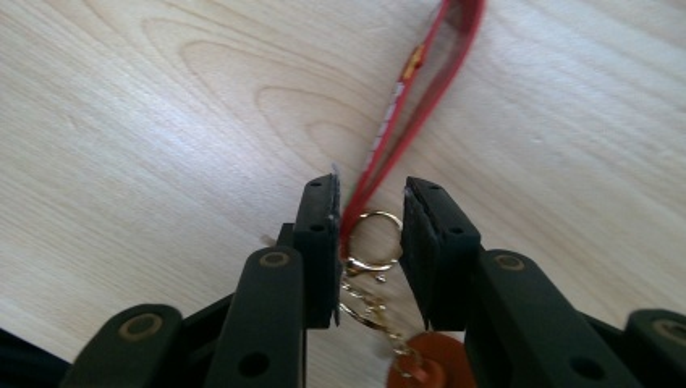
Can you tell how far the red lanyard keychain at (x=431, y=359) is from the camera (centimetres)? Somewhere near 13.1 centimeters.
